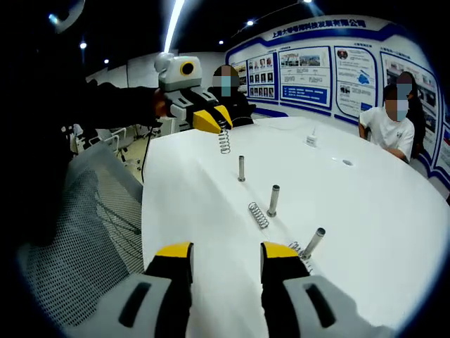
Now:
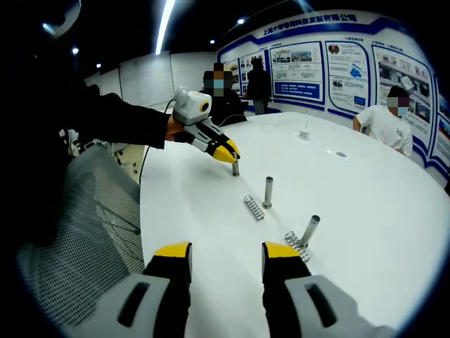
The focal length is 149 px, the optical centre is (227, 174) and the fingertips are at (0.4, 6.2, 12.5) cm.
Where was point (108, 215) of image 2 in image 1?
[109, 214]
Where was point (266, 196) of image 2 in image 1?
[272, 204]
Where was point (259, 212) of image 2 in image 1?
[264, 220]
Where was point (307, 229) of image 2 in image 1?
[311, 241]
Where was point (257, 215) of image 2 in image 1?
[262, 224]
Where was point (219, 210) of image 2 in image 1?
[223, 216]
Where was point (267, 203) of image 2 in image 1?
[272, 211]
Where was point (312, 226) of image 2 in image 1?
[317, 238]
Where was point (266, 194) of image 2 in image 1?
[271, 202]
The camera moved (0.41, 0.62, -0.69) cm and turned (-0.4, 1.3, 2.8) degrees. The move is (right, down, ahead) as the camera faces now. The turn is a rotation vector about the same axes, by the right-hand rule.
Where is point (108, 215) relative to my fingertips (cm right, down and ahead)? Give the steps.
In image 1: (109, 214)
Lens distortion: too large to triangulate
Estimated depth ~ 20.1 cm
Right of the camera ~ -21.9 cm
Down from the camera ~ 7.6 cm
Offset = (right, down, depth) - fingertips = (-21.9, 7.6, 20.1) - (0.4, 6.2, 12.5) = (-22.3, 1.4, 7.6) cm
Would the fingertips close on that exact spot? no
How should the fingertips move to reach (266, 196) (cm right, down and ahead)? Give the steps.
In image 1: (272, 204)
Lens distortion: small
Corrected for the turn = (272, 204) rotated by (0.4, -1.3, -2.8) degrees = (270, 201)
Disparity in y = 201 - 196 = 5 px, too small to triangulate
Estimated depth ~ 23.6 cm
Right of the camera ~ 6.4 cm
Down from the camera ~ 3.7 cm
Offset = (right, down, depth) - fingertips = (6.4, 3.7, 23.6) - (0.4, 6.2, 12.5) = (6.0, -2.5, 11.1) cm
Would the fingertips close on that exact spot? no
